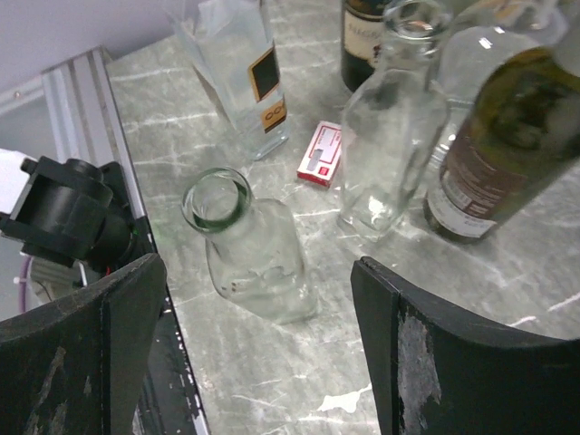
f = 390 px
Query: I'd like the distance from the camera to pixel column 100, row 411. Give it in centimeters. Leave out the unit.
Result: 9
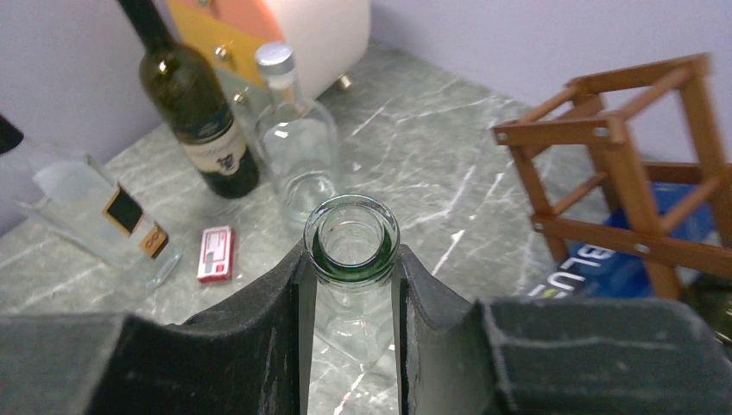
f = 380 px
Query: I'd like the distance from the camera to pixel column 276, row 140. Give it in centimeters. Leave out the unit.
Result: 40
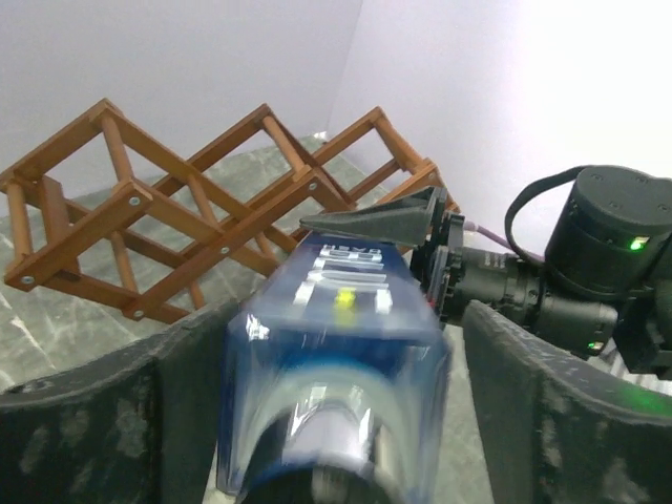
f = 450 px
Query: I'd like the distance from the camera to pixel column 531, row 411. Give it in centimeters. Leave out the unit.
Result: 8
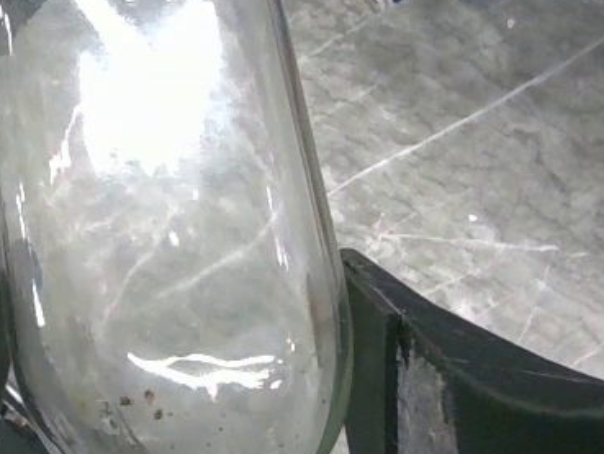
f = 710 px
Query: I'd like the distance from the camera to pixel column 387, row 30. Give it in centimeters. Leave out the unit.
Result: 40
